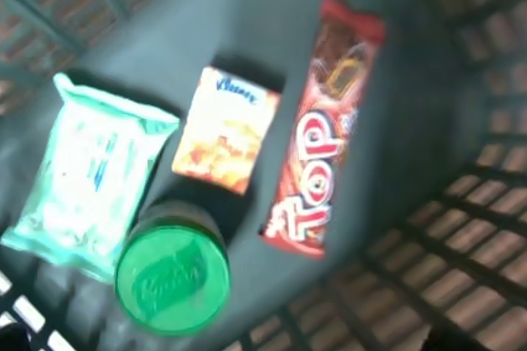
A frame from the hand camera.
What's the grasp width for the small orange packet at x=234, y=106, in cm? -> 5.1 cm
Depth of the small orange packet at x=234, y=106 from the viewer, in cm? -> It's 25.9 cm away.
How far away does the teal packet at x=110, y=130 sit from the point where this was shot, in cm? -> The depth is 25.8 cm.
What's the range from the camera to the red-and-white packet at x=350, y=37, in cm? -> About 28.0 cm.
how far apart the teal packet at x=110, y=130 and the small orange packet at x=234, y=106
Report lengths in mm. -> They're about 81 mm apart.
